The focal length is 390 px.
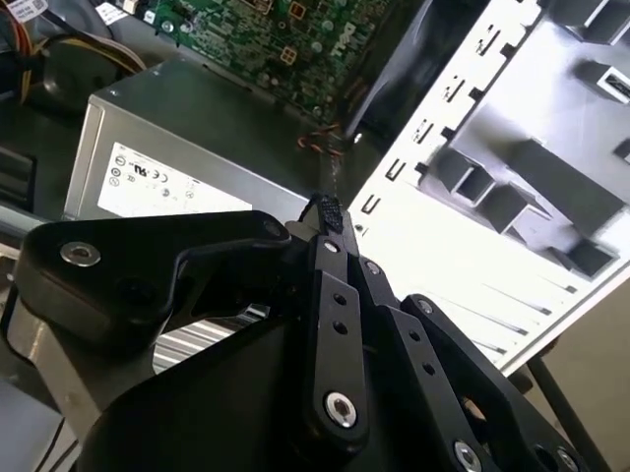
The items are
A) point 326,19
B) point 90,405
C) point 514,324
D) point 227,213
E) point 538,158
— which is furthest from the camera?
point 514,324

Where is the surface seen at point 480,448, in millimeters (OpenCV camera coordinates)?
(29, 37, 67)

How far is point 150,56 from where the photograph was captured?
31.8 cm

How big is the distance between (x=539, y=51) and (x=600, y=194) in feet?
0.444

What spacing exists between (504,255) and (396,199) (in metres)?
0.146

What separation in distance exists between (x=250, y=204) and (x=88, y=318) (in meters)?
0.158

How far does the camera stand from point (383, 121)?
197 millimetres

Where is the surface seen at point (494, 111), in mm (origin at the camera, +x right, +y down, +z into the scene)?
(160, -109, 341)

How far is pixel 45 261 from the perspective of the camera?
6.6 centimetres

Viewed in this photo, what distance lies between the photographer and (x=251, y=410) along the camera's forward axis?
0.063m

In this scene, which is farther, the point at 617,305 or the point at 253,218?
the point at 617,305

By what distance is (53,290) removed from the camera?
0.211 feet

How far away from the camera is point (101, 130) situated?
0.197 metres

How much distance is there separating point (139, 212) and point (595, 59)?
0.368 meters

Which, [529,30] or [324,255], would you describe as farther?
[529,30]

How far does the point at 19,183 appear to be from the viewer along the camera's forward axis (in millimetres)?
214

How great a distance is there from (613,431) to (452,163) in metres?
2.561

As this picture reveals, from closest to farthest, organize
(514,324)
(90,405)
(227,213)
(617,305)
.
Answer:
(90,405) < (227,213) < (514,324) < (617,305)

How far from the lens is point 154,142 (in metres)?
0.200

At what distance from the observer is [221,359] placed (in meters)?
0.070

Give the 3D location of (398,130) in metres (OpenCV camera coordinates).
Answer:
(0.040, -0.050, 0.186)

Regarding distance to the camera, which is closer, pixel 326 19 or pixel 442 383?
pixel 442 383
